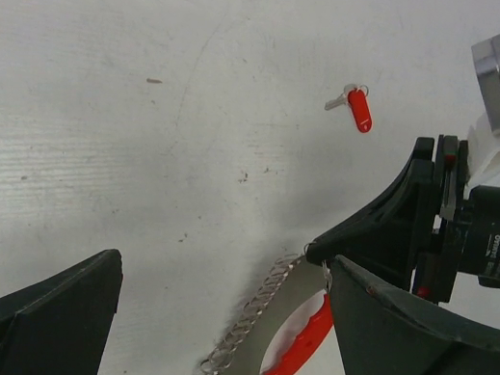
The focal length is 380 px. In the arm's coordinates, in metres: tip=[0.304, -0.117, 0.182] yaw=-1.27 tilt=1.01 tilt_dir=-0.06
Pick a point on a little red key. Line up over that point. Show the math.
Little red key: pixel (356, 97)
Where the gripper would land: (126, 242)
Offset right in the picture ≈ 0.240 m
Offset up in the picture ≈ 0.154 m
Picture right, in the arm's axes = (cos(yaw), sin(yaw)) = (cos(-1.27), sin(-1.27)) = (0.296, -0.955)
Picture up, in the arm's axes = (-sin(yaw), cos(yaw)) = (0.955, 0.296)
Move = offset right * picture right + offset up * picture up = 0.240 * (0.296, -0.955) + 0.154 * (0.955, 0.296) = (0.218, -0.184) m
Target = tip + move = (0.304, -0.117) + (0.218, -0.184) = (0.522, -0.301) m
Length of the move = sqrt(0.218^2 + (-0.184)^2) = 0.285 m
Lined up before the move (within 0.02 m)? 0.285 >= 0.02, so no
